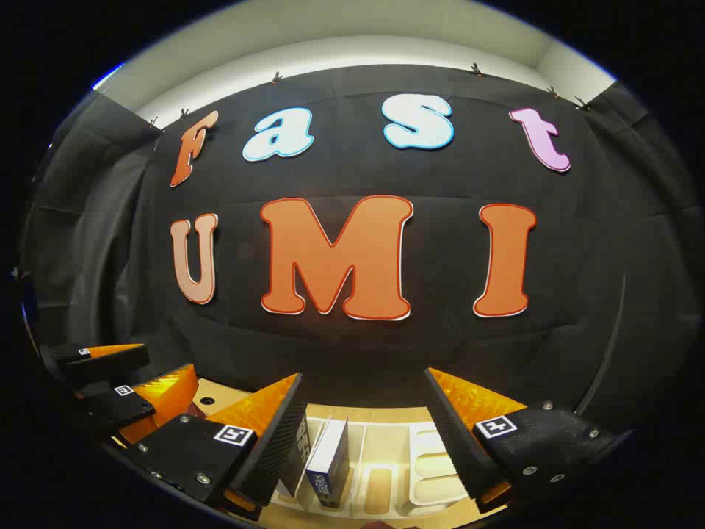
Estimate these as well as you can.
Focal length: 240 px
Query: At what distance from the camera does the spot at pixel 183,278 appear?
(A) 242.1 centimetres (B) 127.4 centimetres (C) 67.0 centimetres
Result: C
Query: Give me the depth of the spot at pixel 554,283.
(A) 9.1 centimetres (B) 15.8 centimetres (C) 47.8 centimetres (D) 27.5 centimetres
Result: C
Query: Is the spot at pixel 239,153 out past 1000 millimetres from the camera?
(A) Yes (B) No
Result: B
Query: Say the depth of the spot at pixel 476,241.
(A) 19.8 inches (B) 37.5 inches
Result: A
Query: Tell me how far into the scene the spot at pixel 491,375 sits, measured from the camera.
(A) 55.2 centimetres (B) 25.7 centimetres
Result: A
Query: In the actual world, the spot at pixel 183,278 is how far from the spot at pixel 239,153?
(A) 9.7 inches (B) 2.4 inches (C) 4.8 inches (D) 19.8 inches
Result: D
